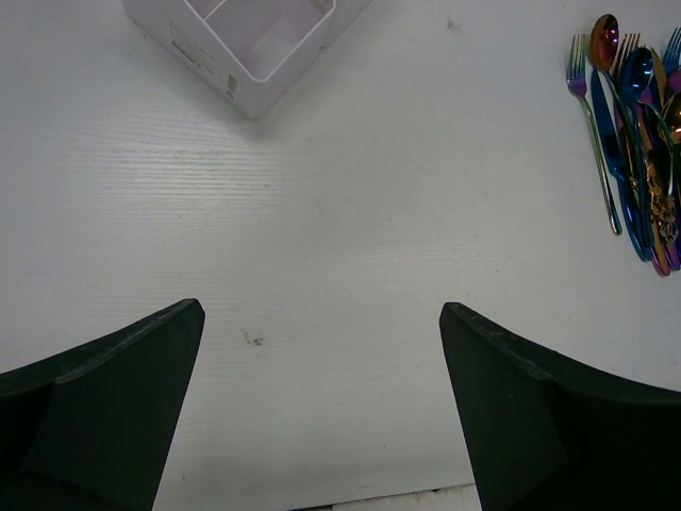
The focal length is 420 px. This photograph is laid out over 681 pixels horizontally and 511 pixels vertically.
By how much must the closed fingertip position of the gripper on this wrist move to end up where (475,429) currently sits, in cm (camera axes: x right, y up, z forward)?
(4.4, -3.0, -3.5)

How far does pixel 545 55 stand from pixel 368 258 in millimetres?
289

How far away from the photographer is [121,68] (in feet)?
1.085

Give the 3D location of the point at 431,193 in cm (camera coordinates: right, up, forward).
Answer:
(8.8, 6.4, 38.6)

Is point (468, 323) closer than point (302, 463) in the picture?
Yes

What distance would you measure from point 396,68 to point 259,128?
0.143 m

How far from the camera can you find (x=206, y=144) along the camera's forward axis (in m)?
0.342

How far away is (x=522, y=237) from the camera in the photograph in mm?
405

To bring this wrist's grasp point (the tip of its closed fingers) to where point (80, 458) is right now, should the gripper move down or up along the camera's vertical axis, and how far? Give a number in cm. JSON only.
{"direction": "down", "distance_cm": 2.1}

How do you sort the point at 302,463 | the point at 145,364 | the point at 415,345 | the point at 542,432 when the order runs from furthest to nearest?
the point at 415,345 > the point at 302,463 > the point at 145,364 > the point at 542,432

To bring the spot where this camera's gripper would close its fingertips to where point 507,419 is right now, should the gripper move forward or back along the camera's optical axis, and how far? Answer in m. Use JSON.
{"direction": "back", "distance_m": 0.055}

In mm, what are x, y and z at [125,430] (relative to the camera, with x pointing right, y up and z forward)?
(-50, -40, 97)

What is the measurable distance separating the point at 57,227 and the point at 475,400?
324mm

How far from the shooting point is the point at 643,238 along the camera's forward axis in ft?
1.420

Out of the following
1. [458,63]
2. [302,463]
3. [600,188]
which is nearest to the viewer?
[302,463]

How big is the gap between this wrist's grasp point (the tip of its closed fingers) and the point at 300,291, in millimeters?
203

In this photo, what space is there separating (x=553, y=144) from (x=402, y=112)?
0.543ft

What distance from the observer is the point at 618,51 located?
44.6 centimetres

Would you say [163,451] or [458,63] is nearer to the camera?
[163,451]

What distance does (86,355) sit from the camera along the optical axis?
0.304ft

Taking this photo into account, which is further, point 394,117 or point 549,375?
point 394,117

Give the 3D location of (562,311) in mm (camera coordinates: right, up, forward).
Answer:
(223, -49, 408)

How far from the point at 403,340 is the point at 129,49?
334mm

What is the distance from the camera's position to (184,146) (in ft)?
1.108

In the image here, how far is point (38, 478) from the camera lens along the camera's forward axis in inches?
2.74

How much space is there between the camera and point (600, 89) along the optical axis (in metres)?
0.437

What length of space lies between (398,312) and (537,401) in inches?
11.46
